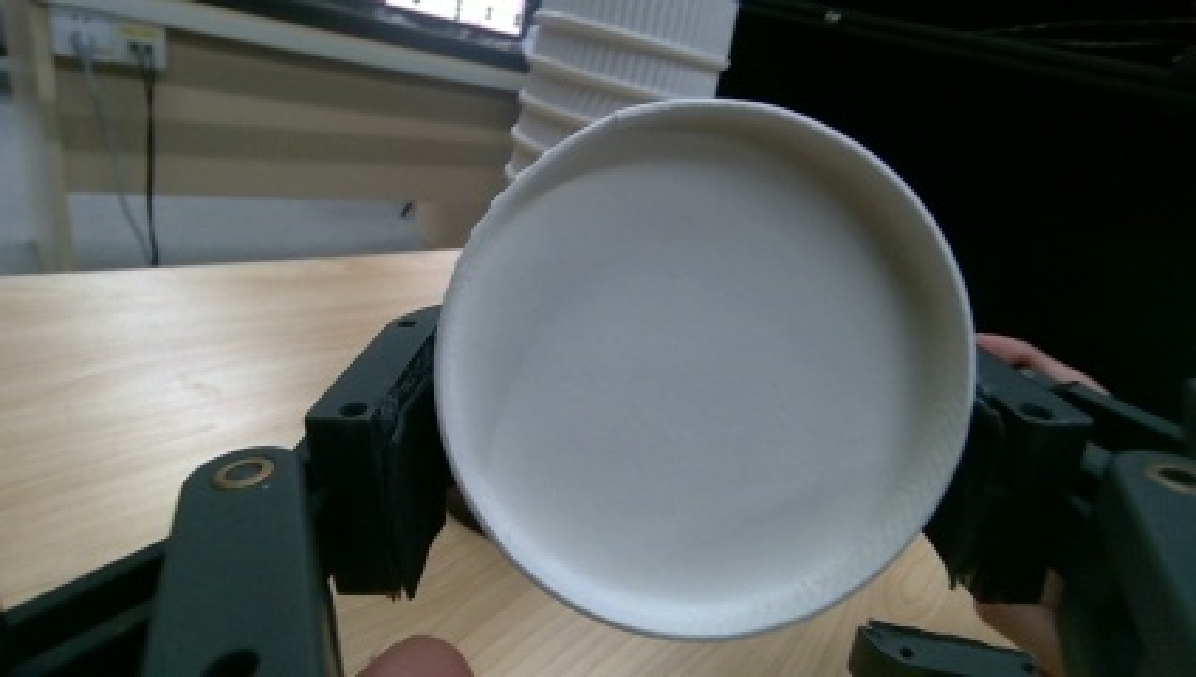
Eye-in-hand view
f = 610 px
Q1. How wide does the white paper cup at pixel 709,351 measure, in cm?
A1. 6.8 cm

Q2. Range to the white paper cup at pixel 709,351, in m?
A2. 0.083 m

